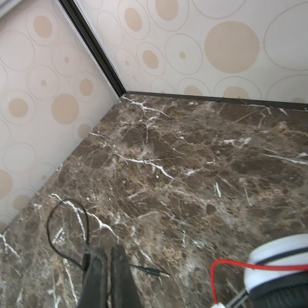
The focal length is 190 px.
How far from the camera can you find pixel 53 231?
1.484ft

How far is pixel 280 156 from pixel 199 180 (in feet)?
0.413

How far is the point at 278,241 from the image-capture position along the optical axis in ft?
0.713

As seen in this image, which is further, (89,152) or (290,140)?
(89,152)

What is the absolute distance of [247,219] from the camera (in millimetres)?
322

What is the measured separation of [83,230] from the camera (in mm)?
418

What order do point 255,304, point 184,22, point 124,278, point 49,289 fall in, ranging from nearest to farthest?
point 124,278
point 255,304
point 49,289
point 184,22

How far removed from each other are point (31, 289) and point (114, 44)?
0.665m

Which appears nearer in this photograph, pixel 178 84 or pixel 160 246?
pixel 160 246

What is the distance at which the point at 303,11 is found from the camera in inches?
12.99

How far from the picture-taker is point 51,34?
554mm

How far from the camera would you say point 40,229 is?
47.6 centimetres

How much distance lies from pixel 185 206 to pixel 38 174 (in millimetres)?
541

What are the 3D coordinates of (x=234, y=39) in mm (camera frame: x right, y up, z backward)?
(147, 208, -410)

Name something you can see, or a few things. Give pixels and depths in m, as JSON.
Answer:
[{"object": "plug", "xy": [155, 271], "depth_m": 0.317}, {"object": "white headphones", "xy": [301, 250], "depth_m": 0.201}]

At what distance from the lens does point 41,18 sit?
1.713 feet

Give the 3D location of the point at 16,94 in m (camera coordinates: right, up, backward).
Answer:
(-0.428, 0.174, -0.524)

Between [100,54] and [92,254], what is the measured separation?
1.978 ft
